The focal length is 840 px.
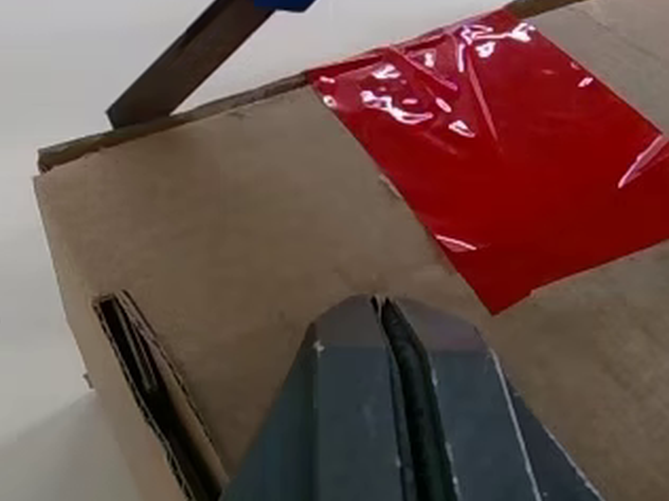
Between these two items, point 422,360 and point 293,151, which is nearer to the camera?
point 422,360

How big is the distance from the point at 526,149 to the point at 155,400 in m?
0.067

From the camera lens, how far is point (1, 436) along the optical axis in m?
0.152

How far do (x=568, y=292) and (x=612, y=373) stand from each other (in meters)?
0.013

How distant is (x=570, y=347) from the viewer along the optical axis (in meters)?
0.104

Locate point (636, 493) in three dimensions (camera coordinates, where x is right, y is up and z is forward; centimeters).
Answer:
(3.3, -2.7, 9.2)

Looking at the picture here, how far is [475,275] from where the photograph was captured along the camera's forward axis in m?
0.112

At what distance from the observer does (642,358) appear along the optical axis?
104 millimetres

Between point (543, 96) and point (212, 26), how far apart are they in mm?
54

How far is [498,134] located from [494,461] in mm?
76

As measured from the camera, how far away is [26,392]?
0.158 metres

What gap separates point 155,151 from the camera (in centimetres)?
12.7

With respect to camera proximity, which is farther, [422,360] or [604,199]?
[604,199]

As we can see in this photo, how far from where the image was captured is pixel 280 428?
70 millimetres

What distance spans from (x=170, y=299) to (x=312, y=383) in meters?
0.040

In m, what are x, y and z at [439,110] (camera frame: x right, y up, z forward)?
(0.016, 0.022, 0.134)

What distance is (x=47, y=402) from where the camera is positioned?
157 mm

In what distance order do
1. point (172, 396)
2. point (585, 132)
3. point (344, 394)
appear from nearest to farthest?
point (344, 394), point (172, 396), point (585, 132)

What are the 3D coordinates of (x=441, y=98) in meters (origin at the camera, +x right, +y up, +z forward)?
(0.017, 0.024, 0.136)

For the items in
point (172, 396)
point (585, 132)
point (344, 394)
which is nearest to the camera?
point (344, 394)

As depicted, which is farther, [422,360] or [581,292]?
[581,292]

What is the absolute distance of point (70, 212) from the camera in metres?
0.119
